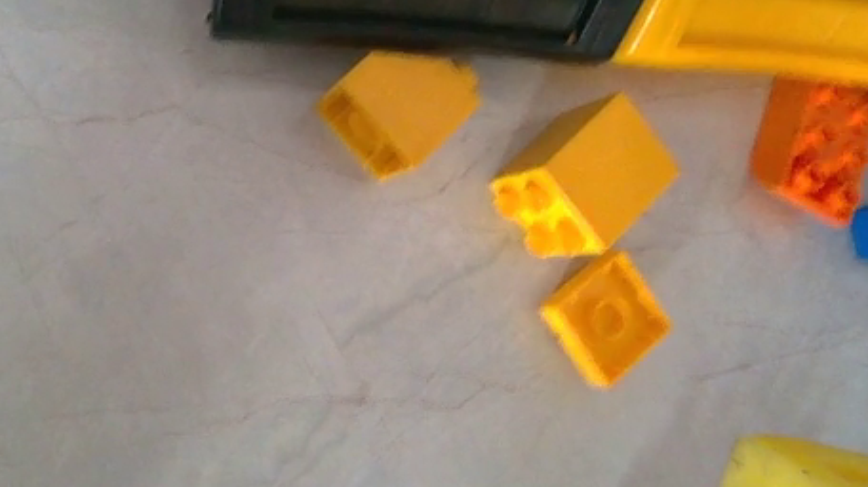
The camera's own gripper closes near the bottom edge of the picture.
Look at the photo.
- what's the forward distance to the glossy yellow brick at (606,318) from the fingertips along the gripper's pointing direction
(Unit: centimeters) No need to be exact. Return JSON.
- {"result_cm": 13}
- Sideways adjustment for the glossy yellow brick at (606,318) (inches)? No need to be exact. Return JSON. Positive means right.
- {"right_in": 3}
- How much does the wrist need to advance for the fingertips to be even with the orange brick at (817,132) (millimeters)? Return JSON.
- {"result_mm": 169}
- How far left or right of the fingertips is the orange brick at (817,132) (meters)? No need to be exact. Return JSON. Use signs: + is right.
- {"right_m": 0.16}
